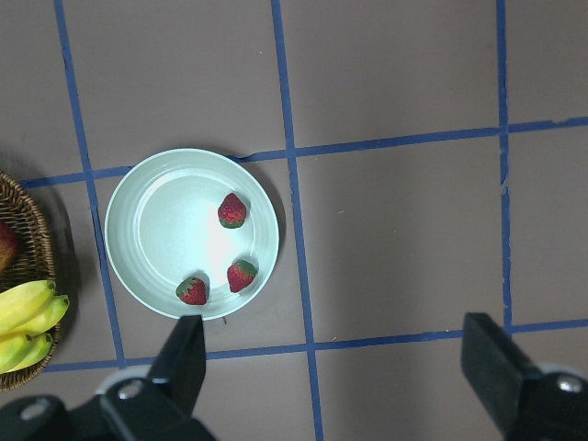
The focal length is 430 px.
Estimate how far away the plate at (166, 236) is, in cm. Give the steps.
Actual span ≈ 19.7 cm
Edges: (105, 228), (279, 238)
Span in the image = √((279 - 105)² + (238 - 228)²) = 174 px
Distance from the camera = focal length × actual span / span in the image = 430 × 19.7 / 174 = 48.7 cm
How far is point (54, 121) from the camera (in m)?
0.491
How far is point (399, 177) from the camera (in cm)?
48.8
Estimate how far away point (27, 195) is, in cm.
46.8
